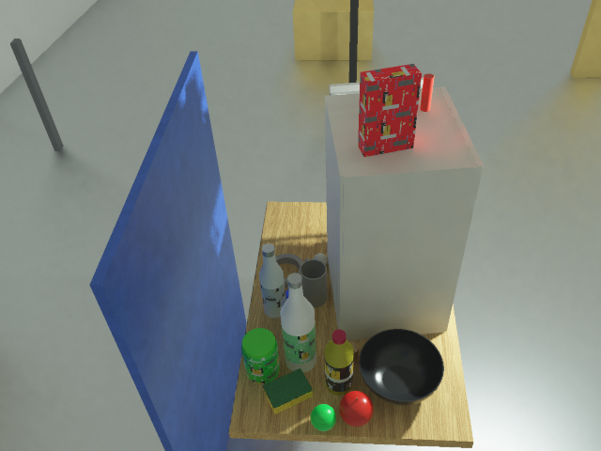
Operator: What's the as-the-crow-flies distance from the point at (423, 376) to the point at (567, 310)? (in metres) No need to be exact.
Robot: Roughly 1.2 m
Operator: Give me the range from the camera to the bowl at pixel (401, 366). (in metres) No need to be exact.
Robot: Roughly 1.4 m
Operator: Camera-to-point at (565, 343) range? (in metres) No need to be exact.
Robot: Roughly 2.2 m
